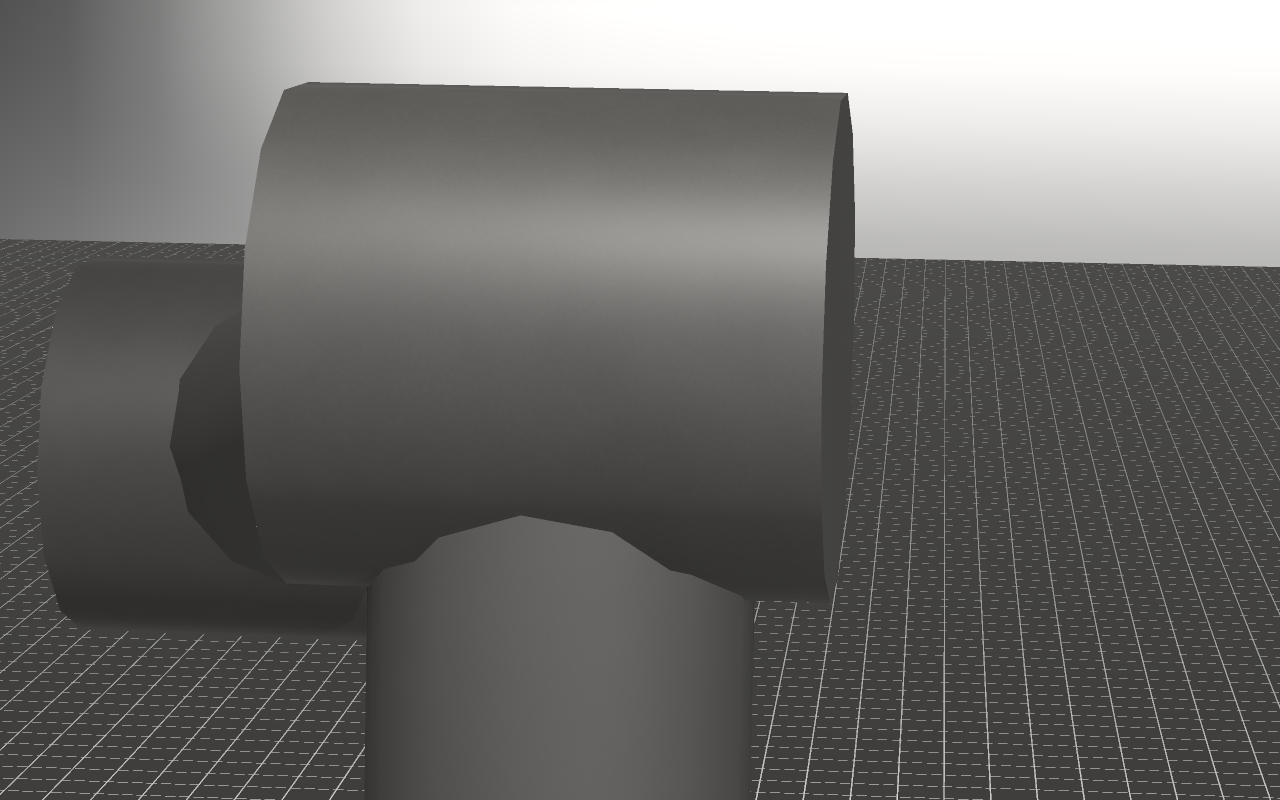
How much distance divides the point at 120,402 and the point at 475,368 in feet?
0.91

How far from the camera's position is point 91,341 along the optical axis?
3.091ft

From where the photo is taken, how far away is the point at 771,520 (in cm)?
68.3

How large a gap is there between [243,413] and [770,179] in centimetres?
11.2

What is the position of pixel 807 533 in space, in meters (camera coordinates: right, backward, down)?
(0.033, -0.685, 0.026)

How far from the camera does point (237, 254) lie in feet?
15.75

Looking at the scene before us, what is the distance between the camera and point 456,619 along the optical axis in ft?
2.29

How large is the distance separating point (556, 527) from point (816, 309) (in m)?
0.07

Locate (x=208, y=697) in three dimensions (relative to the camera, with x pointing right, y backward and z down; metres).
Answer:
(-0.276, -2.250, 0.190)

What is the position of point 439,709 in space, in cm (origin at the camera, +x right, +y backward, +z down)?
(-4.0, -70.0, 6.2)

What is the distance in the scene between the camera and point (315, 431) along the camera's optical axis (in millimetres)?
685

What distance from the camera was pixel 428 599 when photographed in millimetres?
701

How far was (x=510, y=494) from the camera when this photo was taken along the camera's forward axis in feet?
2.25

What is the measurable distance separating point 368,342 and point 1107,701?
164.3 cm

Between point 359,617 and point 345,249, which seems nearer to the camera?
point 345,249

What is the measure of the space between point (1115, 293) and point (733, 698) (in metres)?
3.82

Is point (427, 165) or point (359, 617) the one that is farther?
point (359, 617)

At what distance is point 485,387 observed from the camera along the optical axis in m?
0.68

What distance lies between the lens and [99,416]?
3.064ft

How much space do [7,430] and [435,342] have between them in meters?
2.67
